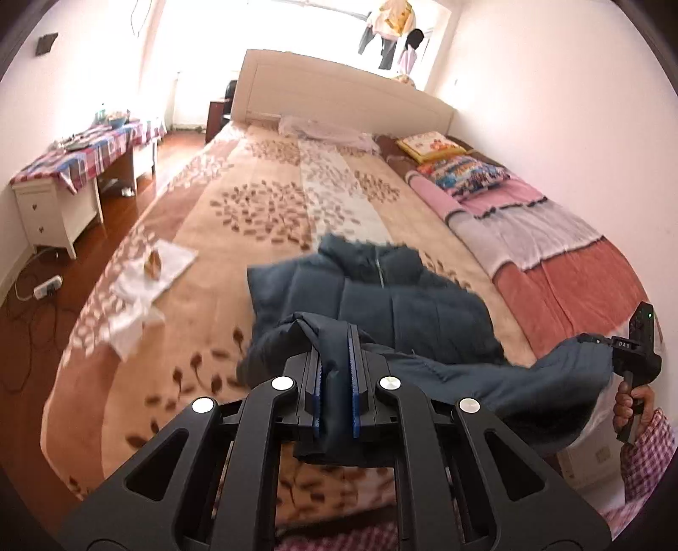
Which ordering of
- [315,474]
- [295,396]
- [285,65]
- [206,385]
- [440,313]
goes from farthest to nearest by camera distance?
[285,65]
[440,313]
[206,385]
[315,474]
[295,396]

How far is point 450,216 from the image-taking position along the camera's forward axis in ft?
3.220

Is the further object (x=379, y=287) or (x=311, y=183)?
(x=311, y=183)

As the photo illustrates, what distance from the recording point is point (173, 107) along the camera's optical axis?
2560 millimetres

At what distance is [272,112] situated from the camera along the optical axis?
5.295 ft

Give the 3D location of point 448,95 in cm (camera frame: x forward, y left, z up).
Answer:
(188.6, -107.1, 169.0)

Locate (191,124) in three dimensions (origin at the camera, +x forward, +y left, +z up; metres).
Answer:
(2.814, 2.051, 2.087)

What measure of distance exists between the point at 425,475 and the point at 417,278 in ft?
1.941

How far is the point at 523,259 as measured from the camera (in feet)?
2.560

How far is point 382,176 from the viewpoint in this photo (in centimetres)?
126.5

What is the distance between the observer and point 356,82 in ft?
5.128

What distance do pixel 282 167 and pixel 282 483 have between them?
1.050 metres

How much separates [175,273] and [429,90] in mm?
2840

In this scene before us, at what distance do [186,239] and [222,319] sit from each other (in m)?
0.245

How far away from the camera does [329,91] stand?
1.584 meters

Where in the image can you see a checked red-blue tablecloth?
[76, 162]

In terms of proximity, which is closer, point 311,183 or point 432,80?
point 311,183

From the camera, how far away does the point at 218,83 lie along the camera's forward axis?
8.201 ft
